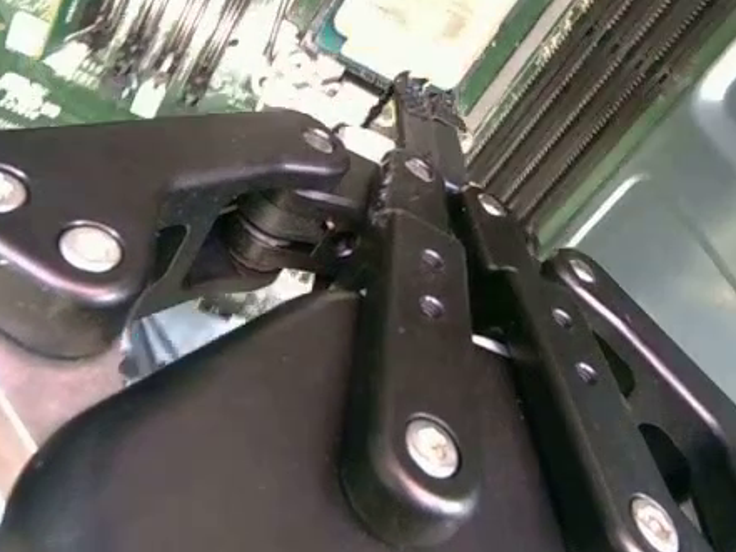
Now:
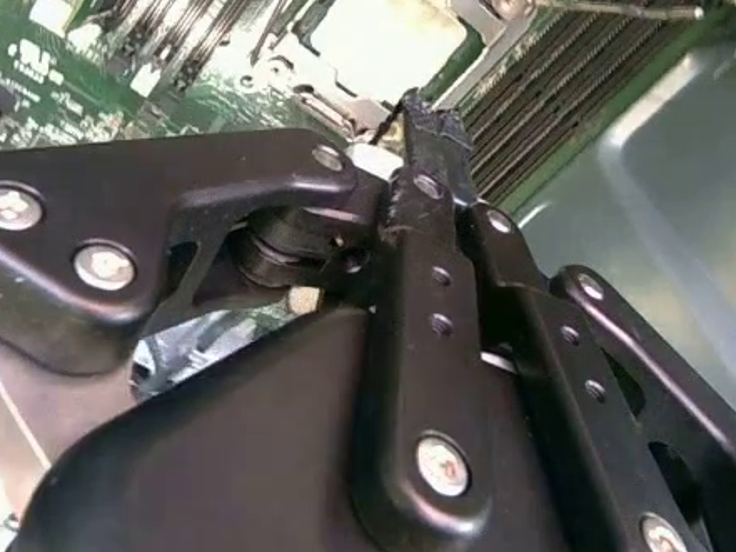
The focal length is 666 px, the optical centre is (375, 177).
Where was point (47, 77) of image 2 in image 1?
[40, 111]
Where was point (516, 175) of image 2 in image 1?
[596, 148]
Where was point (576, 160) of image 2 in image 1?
[668, 119]
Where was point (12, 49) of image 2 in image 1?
out of view
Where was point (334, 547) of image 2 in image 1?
on the gripper
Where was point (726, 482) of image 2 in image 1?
on the gripper
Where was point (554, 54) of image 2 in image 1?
out of view
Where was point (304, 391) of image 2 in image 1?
on the gripper
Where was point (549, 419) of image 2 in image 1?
on the gripper
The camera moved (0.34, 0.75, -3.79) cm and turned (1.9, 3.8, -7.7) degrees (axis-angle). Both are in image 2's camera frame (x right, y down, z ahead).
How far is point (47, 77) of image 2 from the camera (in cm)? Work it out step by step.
Same point in image 1: (40, 111)
Lens distortion: small
With the camera's turn undone = (40, 111) rotated by (-1.9, -3.8, 7.7) degrees = (-5, 83)
Parallax in x = -5 − 47 = -52 px
Pixels from centre = -5 − 375 = -380 px
Depth = (focal length × move right − pixels from centre × move ahead) ÷ parallax = (666 × 0.34 − (-380) × (-3.79)) ÷ (-52) = (226.44 − 1440.2) ÷ (-52) = -1213.76 ÷ (-52) = 23.3 cm
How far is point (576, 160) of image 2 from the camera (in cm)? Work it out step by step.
Same point in image 1: (668, 119)
Lens distortion: small
With the camera's turn undone = (668, 119) rotated by (-1.9, -3.8, 7.7) degrees = (620, 178)
Parallax in x = 620 − 576 = 44 px
Pixels from centre = 620 − 375 = 245 px
Depth = (focal length × move right − pixels from centre × move ahead) ÷ parallax = (666 × 0.34 − 245 × (-3.79)) ÷ 44 = (226.44 − (-928.55)) ÷ 44 = 1154.99 ÷ 44 = 26.2 cm
